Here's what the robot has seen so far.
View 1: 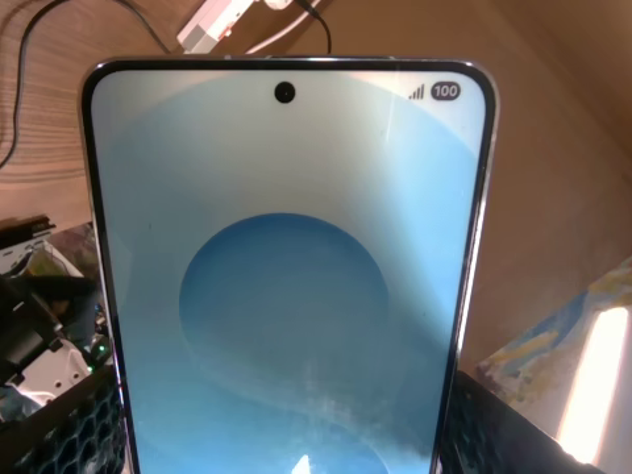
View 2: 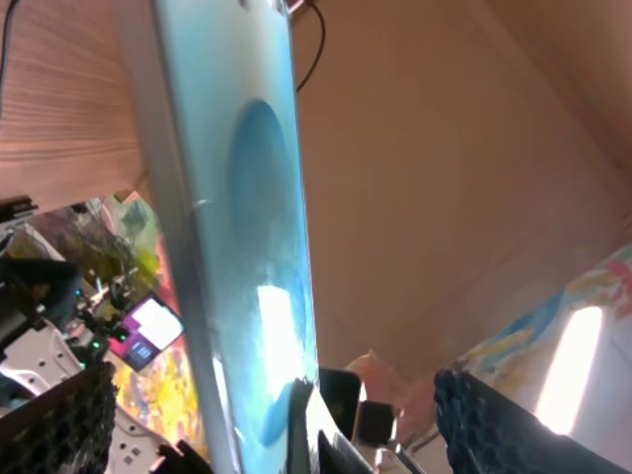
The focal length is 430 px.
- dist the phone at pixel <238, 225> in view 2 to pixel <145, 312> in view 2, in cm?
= 259.6
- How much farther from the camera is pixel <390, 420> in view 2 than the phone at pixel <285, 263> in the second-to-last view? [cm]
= 14.8
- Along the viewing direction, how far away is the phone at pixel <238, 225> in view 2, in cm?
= 9.0
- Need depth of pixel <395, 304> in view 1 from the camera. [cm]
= 8.6
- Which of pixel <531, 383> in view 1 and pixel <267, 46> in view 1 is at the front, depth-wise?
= pixel <267, 46> in view 1
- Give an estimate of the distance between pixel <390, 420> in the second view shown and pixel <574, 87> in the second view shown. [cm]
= 78.1
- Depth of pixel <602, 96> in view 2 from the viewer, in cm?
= 74.1
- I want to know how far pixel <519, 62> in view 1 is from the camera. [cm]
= 80.3
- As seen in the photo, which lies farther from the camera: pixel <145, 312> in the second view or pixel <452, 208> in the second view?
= pixel <145, 312> in the second view
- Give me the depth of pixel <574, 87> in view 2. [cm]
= 78.4
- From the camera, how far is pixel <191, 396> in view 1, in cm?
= 9.1
